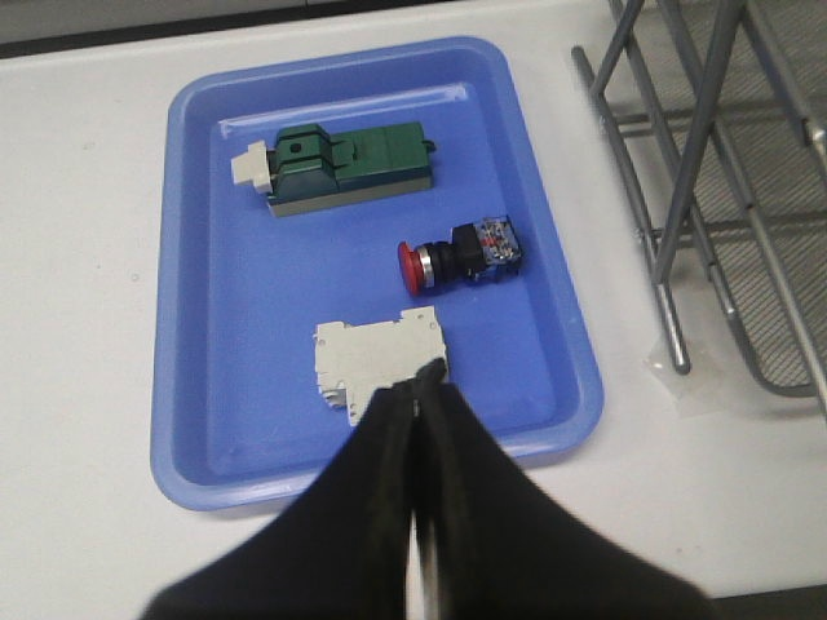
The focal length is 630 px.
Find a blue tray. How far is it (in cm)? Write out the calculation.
Location: (246, 432)
Opposite edges: (158, 301), (554, 234)
Size in the image = √((554 − 158)² + (301 − 234)²) = 402 px
Actual size ≈ 25.8 cm
Depth = focal length × actual size / size in the image = 630 × 25.8 / 402 = 40.4 cm
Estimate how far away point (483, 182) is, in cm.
46.2
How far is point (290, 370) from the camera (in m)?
0.406
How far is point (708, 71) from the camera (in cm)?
29.3
